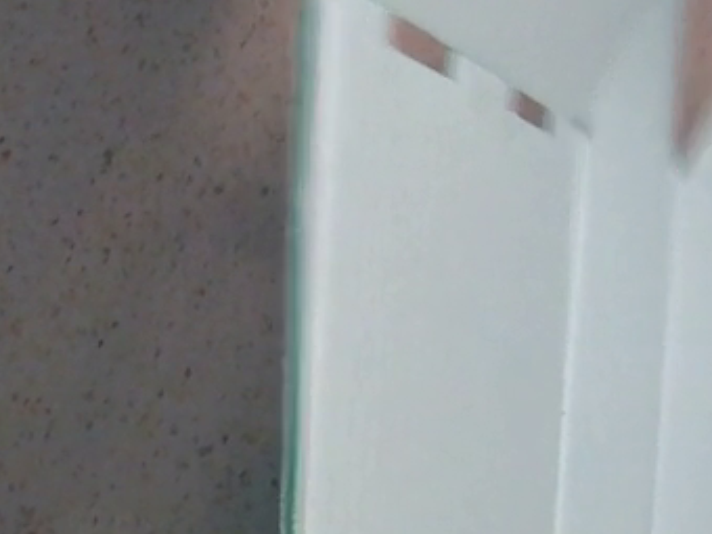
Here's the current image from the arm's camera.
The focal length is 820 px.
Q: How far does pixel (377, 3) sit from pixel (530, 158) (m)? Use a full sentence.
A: In the real scene, pixel (530, 158) and pixel (377, 3) are separated by 0.056 m, point to point.
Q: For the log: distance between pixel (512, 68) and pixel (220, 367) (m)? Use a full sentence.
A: The 3D distance between pixel (512, 68) and pixel (220, 367) comes to 0.161 m.
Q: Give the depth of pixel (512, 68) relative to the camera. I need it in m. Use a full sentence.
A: The camera's distance to pixel (512, 68) comes out to 0.155 m.
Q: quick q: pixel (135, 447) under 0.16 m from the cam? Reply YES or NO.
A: NO
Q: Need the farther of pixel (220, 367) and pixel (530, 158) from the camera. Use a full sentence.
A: For pixel (220, 367) versus pixel (530, 158), the deeper object is pixel (220, 367).
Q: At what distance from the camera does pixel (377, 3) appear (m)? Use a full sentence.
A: In camera coordinates, pixel (377, 3) has a depth of 0.119 m.
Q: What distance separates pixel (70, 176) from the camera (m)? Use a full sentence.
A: In camera coordinates, pixel (70, 176) has a depth of 0.302 m.
